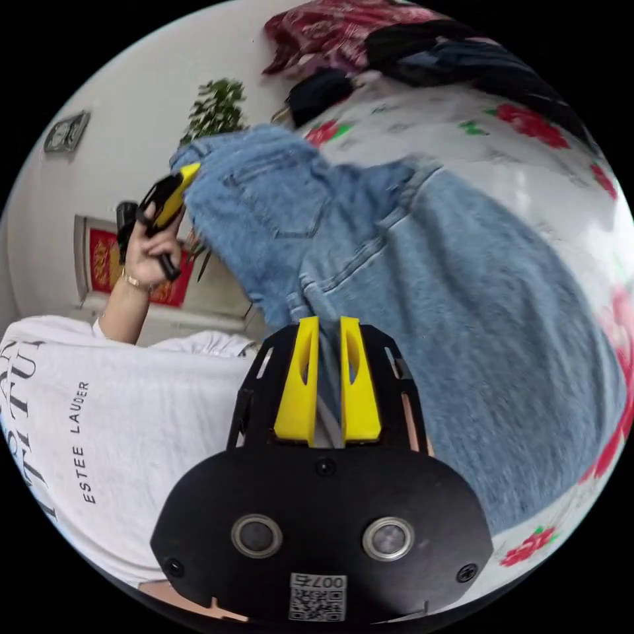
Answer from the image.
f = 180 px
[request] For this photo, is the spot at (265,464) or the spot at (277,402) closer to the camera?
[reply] the spot at (265,464)
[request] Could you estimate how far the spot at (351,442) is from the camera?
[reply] 58 mm
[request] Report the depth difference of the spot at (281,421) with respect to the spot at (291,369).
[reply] -20 mm
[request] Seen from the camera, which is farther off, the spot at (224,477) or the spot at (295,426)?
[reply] the spot at (295,426)
